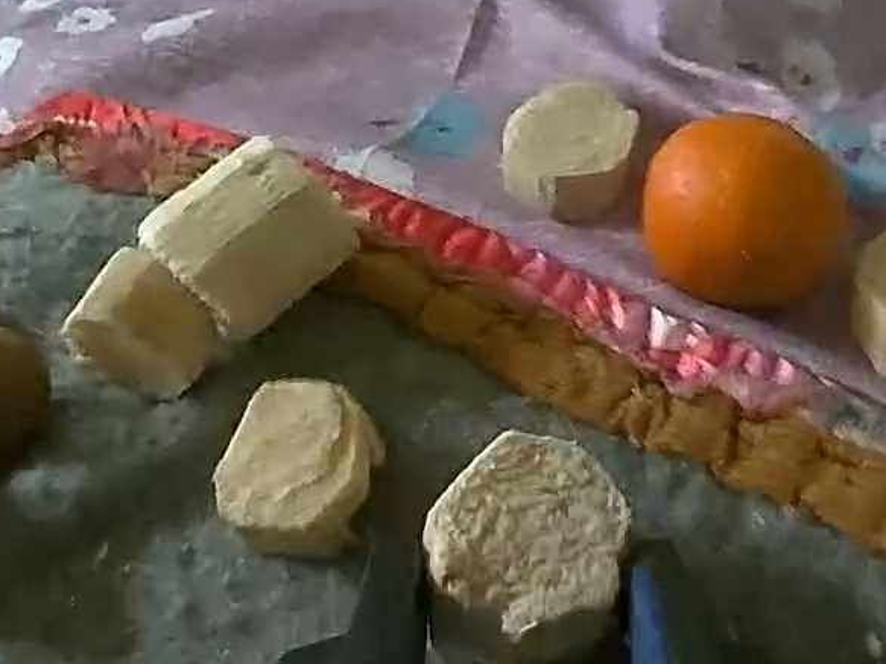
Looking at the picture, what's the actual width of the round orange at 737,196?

Around 3.4 centimetres, I'd say.

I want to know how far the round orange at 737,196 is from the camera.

14.6 centimetres or so.

